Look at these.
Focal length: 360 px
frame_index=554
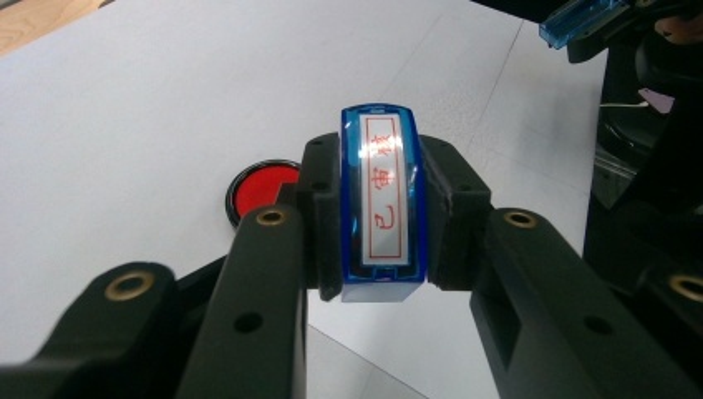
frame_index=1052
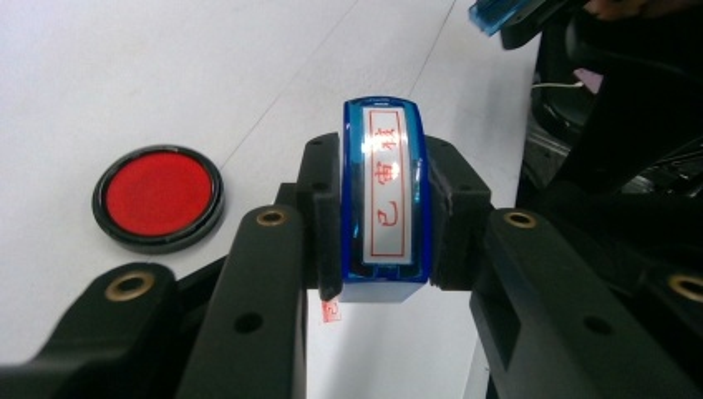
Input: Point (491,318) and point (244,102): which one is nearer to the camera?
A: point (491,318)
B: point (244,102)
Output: A
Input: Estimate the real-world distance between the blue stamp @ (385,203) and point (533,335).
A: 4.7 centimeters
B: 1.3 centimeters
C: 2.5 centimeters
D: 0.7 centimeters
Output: A
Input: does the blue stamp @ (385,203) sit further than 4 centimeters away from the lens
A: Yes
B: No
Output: A
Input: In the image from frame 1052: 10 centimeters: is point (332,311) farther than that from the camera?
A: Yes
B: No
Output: A
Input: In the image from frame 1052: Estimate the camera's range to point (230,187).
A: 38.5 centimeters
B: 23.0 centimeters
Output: B
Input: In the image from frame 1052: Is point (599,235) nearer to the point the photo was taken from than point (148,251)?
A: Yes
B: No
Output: B
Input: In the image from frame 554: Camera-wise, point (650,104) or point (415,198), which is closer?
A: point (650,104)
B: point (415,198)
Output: B
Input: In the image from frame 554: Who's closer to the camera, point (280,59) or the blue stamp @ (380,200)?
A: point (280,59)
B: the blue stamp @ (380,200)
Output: B
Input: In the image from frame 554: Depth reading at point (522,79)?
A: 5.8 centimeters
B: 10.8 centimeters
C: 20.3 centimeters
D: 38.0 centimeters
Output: D
